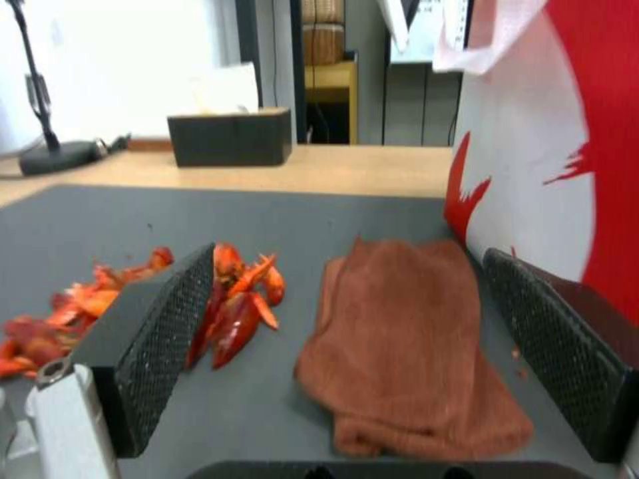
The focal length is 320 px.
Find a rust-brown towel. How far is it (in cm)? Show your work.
Pixel: (391, 358)
Edges: (308, 393), (479, 328)
Size in the image = √((479 − 308)² + (393 − 328)²) = 183 px
Actual size ≈ 12.8 cm
Depth = focal length × actual size ÷ size in the image = 320 × 12.8 ÷ 183 = 22.4 cm
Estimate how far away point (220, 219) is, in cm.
46.1
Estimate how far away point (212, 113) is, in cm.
63.5
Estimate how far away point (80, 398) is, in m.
0.061
